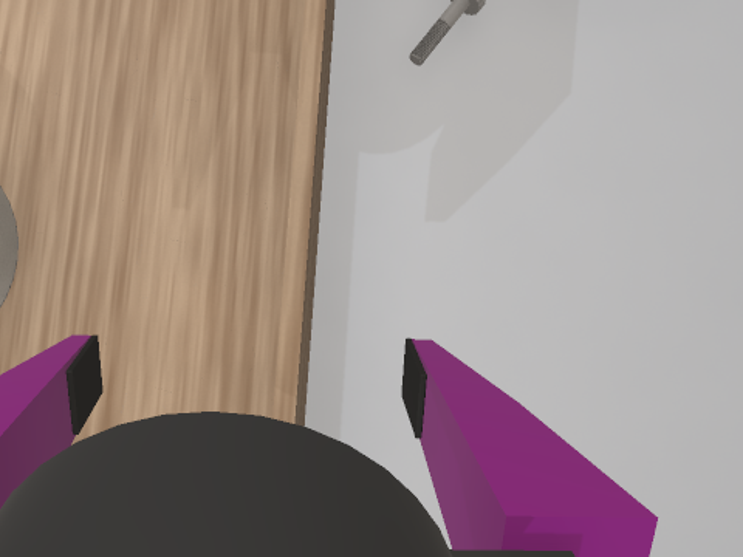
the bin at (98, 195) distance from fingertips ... 11 centimeters
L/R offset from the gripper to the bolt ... 7 centimeters to the right
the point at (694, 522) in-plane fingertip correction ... 15 centimeters to the right, then 7 centimeters down
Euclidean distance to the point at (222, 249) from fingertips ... 7 centimeters
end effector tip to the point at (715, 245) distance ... 17 centimeters
